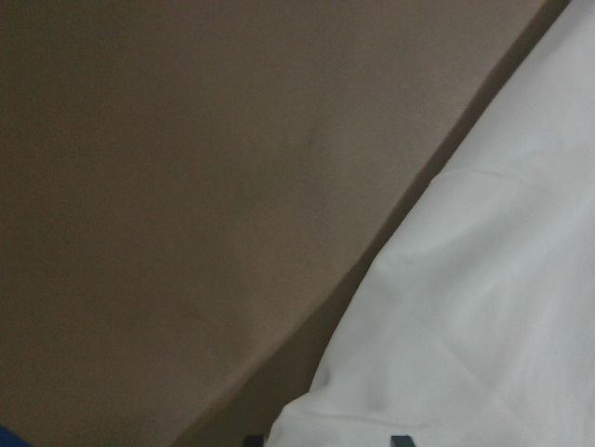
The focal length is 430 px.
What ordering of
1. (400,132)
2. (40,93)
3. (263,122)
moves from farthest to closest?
(400,132)
(263,122)
(40,93)

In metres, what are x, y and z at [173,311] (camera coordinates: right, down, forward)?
(-0.050, 0.034, 0.174)

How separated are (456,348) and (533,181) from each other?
3.87 inches

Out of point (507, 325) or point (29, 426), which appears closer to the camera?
point (29, 426)

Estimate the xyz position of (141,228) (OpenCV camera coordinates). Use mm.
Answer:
(-61, 1, 169)

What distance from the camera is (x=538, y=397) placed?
22.3 cm

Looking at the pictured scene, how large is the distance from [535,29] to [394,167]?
117 millimetres

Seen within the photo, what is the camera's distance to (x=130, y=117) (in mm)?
166

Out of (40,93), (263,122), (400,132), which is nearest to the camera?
(40,93)

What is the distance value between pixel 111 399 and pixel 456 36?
226mm

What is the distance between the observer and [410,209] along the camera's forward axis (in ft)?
0.692

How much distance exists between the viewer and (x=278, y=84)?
0.608ft

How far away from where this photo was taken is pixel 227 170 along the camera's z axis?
18.0 centimetres

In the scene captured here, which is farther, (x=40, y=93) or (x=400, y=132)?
(x=400, y=132)

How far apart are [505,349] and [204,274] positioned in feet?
0.497

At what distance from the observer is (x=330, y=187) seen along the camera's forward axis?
0.196m

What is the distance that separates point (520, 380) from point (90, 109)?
0.760 feet

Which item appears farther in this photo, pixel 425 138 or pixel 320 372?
pixel 425 138

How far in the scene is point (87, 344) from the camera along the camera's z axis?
16.4cm

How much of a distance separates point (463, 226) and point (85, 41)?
0.181 meters

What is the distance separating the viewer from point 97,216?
163 millimetres

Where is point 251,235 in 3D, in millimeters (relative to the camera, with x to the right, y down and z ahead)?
(-20, 4, 184)

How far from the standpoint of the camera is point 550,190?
23.1 centimetres
